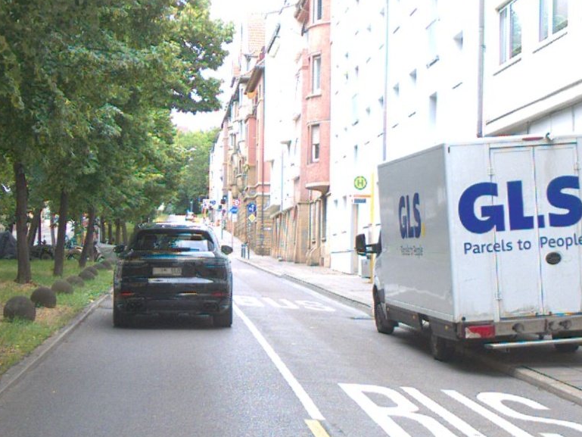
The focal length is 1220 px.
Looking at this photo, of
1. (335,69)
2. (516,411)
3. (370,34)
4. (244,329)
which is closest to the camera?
(516,411)

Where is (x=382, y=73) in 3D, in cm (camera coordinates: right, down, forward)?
(309, -468, 4193)

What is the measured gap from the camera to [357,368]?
49.8ft

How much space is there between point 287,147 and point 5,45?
58.0 meters

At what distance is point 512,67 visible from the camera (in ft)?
79.8

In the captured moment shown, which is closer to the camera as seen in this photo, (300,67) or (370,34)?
(370,34)

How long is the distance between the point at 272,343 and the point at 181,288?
1.78 metres

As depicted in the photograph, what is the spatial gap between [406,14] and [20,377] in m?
27.1

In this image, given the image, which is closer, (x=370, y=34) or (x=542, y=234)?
(x=542, y=234)

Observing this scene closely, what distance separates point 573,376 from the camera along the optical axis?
1437 centimetres

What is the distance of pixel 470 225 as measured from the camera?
1514 cm

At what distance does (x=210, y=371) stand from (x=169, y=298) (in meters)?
5.00

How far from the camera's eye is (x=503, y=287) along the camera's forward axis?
1518cm

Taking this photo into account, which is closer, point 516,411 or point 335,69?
point 516,411

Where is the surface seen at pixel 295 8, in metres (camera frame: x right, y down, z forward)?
(0.26, -12.10, 74.36)

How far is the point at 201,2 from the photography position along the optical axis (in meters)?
35.5

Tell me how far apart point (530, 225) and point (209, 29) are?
67.4 ft

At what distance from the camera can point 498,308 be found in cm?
1520

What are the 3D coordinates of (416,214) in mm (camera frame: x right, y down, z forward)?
(1764, -54, 17425)

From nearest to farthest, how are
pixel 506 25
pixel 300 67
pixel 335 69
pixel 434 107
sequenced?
pixel 506 25 < pixel 434 107 < pixel 335 69 < pixel 300 67

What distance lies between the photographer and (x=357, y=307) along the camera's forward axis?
28.5 m

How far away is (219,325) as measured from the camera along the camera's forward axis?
19.8 m

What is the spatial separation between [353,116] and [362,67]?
7.24 feet
